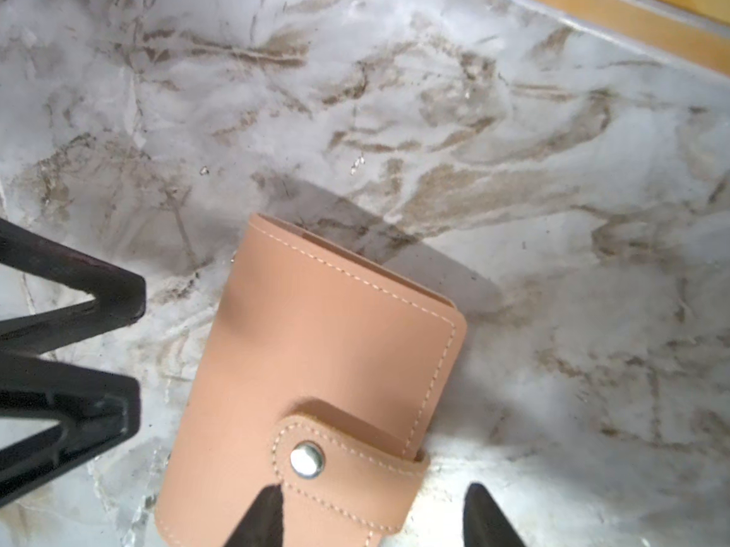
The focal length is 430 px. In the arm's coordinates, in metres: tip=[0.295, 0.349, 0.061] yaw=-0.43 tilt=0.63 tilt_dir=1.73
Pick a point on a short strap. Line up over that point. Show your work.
Short strap: pixel (353, 482)
Going straight down, the gripper lands at: (405, 474)
Error right in the picture ≈ -0.014 m
Error up in the picture ≈ -0.003 m
Picture right, in the arm's axes = (cos(yaw), sin(yaw)) = (cos(-0.43), sin(-0.43)) = (0.909, -0.417)
Picture up, in the arm's axes = (-sin(yaw), cos(yaw)) = (0.417, 0.909)
Move = error right · picture right + error up · picture up = -0.014 · (0.909, -0.417) + (-0.003) · (0.417, 0.909) = (-0.014, 0.003) m
Target = tip + move = (0.295, 0.349) + (-0.014, 0.003) = (0.281, 0.352) m
Length of the move = √((-0.014)² + 0.003²) = 0.014 m
Already lined up (within 0.02 m)? 0.014 < 0.02, so yes
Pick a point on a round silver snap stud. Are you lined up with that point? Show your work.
Round silver snap stud: pixel (307, 458)
Going straight down, the gripper lands at: (405, 474)
Error right in the picture ≈ -0.026 m
Error up in the picture ≈ 0.002 m
Picture right, in the arm's axes = (cos(yaw), sin(yaw)) = (cos(-0.43), sin(-0.43)) = (0.909, -0.417)
Picture up, in the arm's axes = (-sin(yaw), cos(yaw)) = (0.417, 0.909)
Move = error right · picture right + error up · picture up = -0.026 · (0.909, -0.417) + 0.002 · (0.417, 0.909) = (-0.023, 0.013) m
Target = tip + move = (0.295, 0.349) + (-0.023, 0.013) = (0.272, 0.362) m
Length of the move = √((-0.023)² + 0.013²) = 0.026 m
Lined up (within 0.02 m)? 0.026 ≥ 0.02, so no
